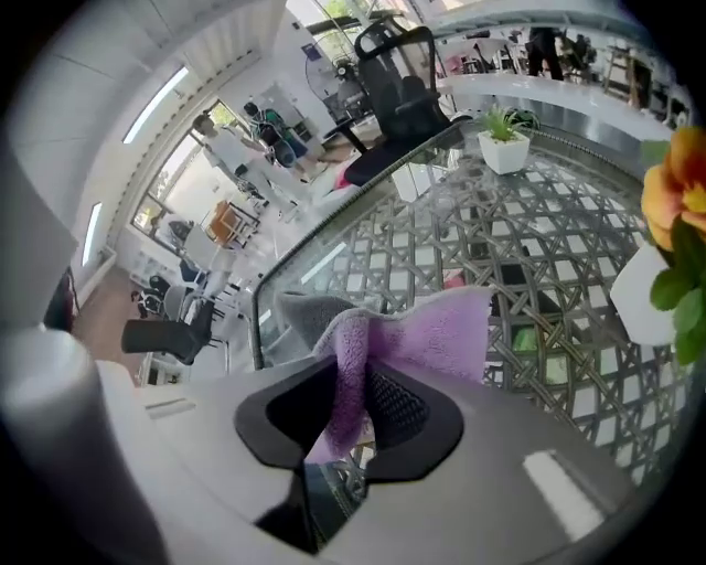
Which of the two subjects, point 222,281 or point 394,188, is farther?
point 222,281

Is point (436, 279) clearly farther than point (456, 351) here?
Yes

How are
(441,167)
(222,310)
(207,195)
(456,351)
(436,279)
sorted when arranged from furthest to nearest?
(207,195) → (222,310) → (441,167) → (436,279) → (456,351)

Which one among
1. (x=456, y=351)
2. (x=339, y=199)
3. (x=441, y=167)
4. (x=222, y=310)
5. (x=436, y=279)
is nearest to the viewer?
(x=456, y=351)

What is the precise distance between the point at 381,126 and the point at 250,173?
137.3cm

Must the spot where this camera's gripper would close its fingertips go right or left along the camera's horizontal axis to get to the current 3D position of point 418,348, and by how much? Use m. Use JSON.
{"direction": "right", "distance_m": 0.052}

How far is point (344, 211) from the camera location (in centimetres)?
28.3

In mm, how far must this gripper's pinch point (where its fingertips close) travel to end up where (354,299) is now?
89

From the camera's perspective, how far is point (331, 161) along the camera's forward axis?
250.0 centimetres

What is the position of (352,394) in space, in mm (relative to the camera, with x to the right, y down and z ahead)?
(-1, 73, 89)

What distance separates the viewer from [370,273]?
0.199m

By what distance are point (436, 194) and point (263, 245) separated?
261.5 centimetres

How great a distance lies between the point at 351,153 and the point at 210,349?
3387mm

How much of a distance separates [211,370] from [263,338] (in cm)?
234.0

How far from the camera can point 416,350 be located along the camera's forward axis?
104 mm

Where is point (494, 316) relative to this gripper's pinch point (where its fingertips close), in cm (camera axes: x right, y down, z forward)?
(12.6, -1.9, 0.6)

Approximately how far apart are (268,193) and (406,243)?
6.550 ft

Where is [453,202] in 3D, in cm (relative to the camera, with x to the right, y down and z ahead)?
(13.0, -9.5, 18.4)

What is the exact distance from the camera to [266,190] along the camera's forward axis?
1610 millimetres

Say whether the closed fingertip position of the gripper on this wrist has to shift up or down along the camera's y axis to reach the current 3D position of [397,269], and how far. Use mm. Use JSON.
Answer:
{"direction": "up", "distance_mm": 60}

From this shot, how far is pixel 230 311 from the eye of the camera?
1.845 metres

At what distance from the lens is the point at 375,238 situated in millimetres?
221

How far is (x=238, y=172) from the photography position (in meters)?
1.321

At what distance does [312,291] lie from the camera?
9.05 inches

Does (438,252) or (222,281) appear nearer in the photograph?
(438,252)

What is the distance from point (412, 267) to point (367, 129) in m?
3.019

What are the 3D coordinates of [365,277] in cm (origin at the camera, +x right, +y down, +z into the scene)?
(1.5, 0.2, 19.9)
